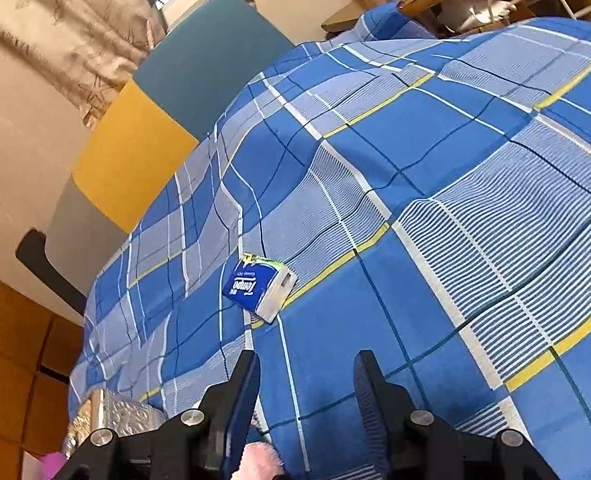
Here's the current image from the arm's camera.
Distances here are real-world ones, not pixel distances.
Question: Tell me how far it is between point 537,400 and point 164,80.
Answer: 962 millimeters

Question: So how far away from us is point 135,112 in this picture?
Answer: 762 millimeters

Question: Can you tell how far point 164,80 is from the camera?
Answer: 738 millimeters

